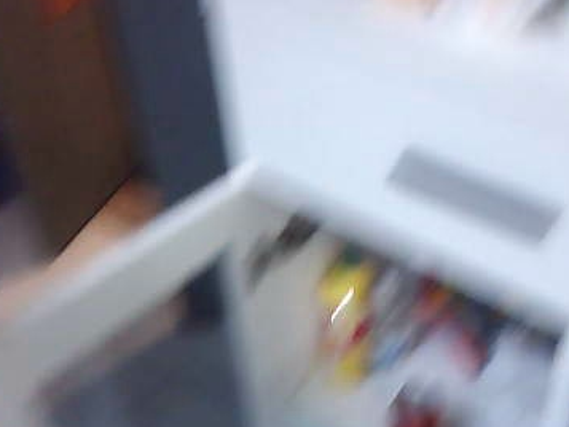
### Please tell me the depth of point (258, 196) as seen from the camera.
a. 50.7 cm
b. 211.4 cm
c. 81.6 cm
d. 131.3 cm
c. 81.6 cm

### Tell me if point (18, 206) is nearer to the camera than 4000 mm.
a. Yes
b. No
a. Yes

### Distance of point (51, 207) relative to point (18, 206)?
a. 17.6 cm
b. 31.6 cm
b. 31.6 cm

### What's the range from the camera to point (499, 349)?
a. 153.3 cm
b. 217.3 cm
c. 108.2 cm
c. 108.2 cm

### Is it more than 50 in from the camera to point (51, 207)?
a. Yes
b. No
a. Yes

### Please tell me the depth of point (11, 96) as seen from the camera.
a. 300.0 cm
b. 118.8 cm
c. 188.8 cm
c. 188.8 cm

